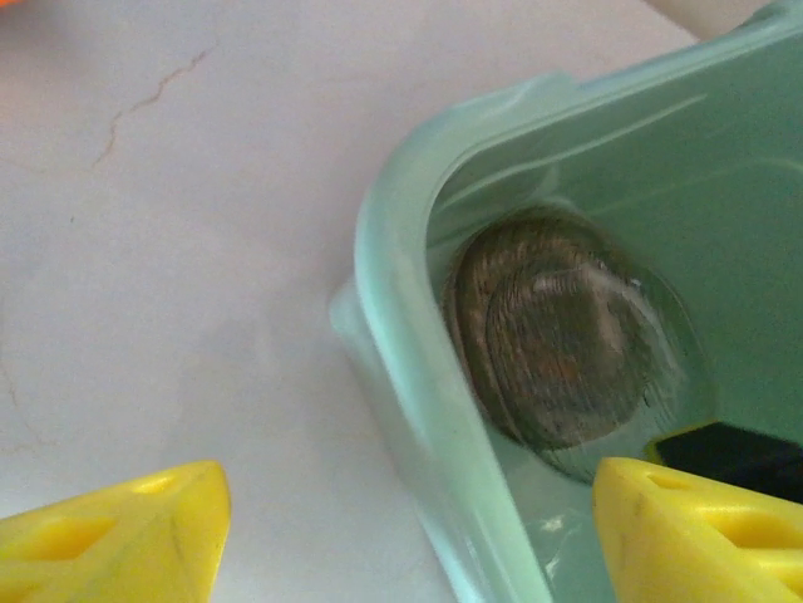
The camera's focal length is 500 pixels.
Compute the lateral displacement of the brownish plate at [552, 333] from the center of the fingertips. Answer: Right 0.092 metres.
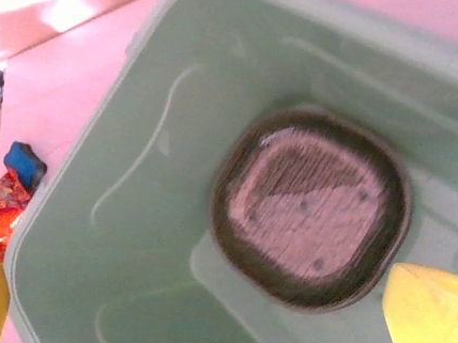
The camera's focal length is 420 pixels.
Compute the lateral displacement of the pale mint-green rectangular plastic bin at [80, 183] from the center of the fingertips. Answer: Left 0.076 metres.
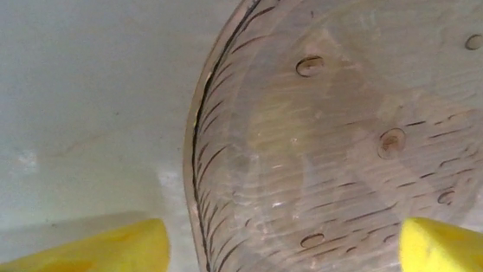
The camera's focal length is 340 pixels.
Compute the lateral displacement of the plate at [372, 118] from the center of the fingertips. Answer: Right 0.030 metres.
